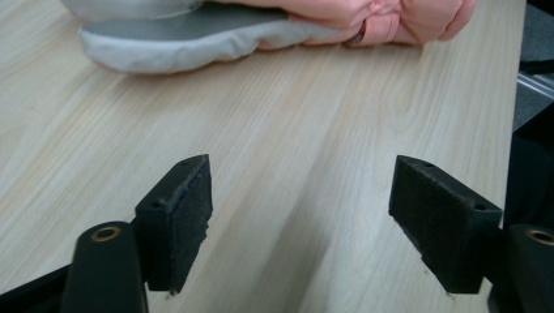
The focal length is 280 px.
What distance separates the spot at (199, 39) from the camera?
That's 137 mm.

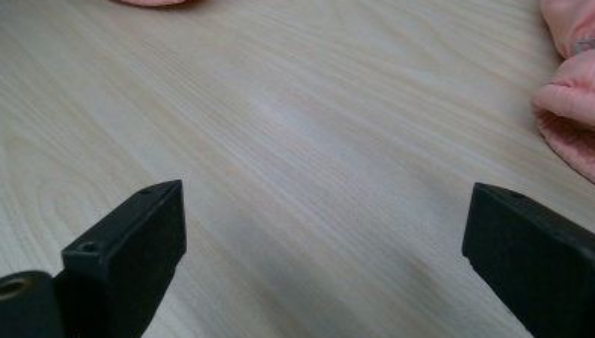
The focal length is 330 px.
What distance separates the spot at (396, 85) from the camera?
That's 161 mm.

